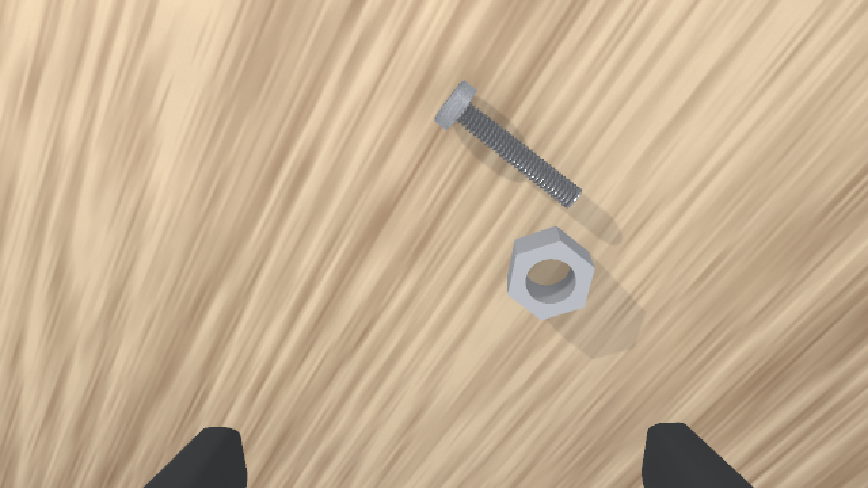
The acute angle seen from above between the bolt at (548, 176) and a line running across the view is 37 deg.
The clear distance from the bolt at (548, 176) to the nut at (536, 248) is 1 centimeter.
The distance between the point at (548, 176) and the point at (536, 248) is 3 centimeters.
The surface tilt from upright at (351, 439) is 90 deg.
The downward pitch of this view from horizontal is 67 deg.
